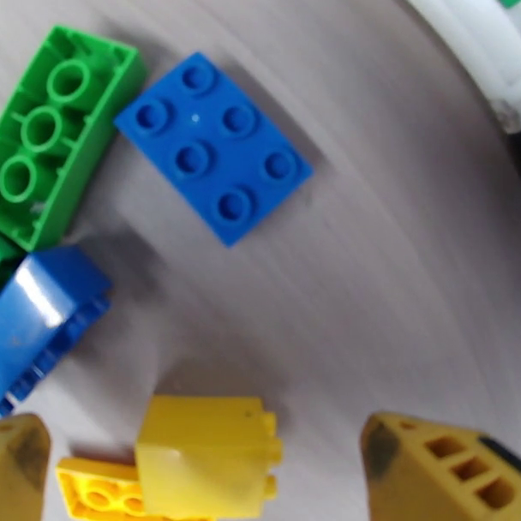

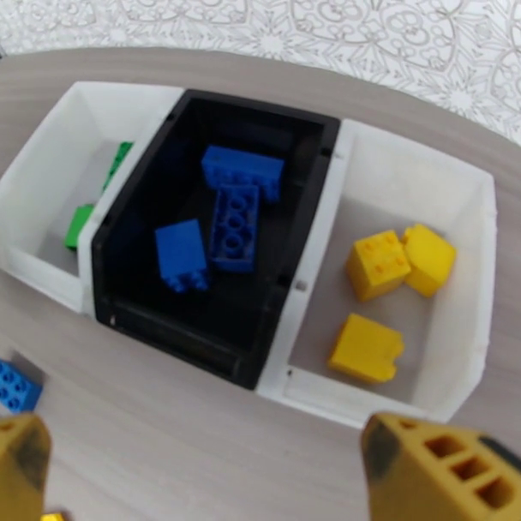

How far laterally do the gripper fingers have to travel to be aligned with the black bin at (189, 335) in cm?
1.5 centimetres to the left.
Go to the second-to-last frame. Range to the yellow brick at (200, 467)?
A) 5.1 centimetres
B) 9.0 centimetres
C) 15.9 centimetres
B
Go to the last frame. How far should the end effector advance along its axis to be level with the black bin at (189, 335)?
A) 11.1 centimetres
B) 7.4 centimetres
A
